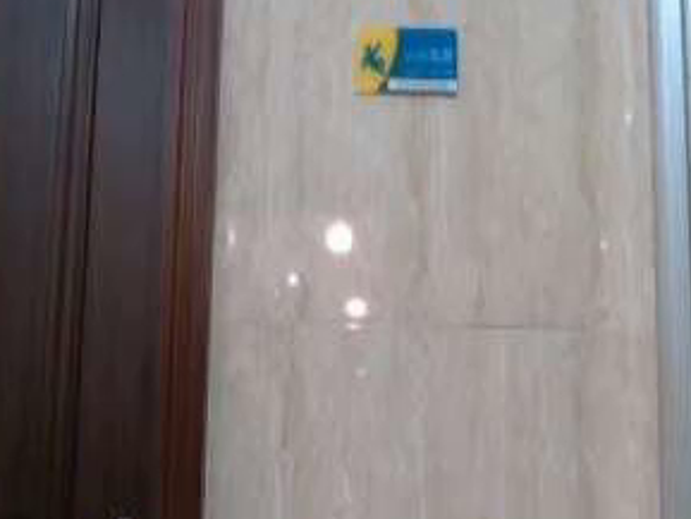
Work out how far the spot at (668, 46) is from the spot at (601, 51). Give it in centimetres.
7.7 cm.

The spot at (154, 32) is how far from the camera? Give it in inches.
43.1 in.

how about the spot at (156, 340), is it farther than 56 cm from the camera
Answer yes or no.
Yes.

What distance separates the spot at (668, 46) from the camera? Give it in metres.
0.931 m.

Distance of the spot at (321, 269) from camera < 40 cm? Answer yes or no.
No.

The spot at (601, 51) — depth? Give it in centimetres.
95.4 cm.

